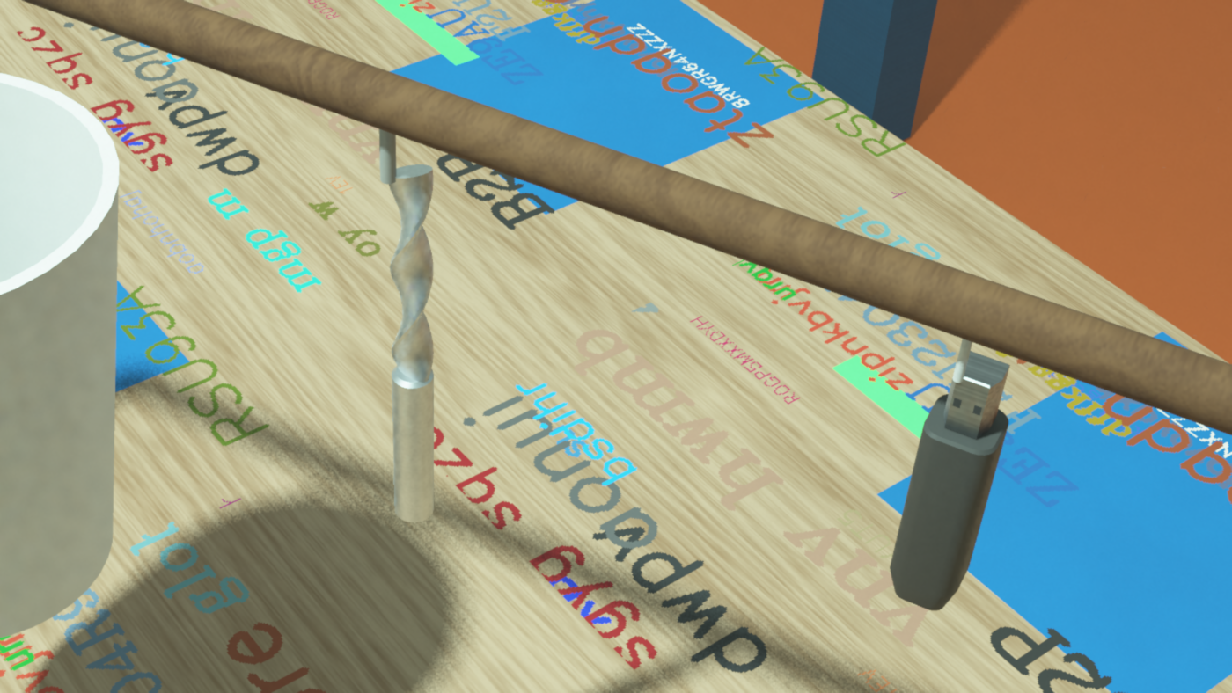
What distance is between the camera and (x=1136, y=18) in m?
2.230

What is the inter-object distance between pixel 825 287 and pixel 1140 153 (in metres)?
1.803

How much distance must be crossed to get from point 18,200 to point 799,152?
0.357m

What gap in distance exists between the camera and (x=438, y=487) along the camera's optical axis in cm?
54.7

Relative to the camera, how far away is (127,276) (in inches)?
24.08

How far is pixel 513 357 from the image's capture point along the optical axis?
59.3 centimetres

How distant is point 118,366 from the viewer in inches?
22.77

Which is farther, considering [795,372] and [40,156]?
[795,372]

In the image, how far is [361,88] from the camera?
325 mm

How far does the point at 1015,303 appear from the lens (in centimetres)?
28.8

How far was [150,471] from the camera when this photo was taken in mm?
545

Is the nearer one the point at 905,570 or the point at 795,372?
the point at 905,570

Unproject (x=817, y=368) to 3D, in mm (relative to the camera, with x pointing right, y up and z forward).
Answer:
(65, -7, 598)

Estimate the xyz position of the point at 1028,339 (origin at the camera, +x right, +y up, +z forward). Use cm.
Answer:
(6.4, 0.1, 28.7)

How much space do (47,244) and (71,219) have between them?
0.51 inches

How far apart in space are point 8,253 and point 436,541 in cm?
16.9

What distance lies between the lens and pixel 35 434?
36.1 centimetres

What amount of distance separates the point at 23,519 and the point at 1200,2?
6.959 ft

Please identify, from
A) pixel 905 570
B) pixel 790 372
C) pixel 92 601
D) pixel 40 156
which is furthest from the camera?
pixel 790 372

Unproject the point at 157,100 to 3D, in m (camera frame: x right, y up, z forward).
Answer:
(-0.170, 0.092, 0.690)

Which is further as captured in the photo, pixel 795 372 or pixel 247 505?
pixel 795 372

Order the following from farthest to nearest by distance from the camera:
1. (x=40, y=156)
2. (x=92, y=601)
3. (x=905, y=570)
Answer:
1. (x=92, y=601)
2. (x=40, y=156)
3. (x=905, y=570)

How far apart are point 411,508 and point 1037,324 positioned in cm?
15.6
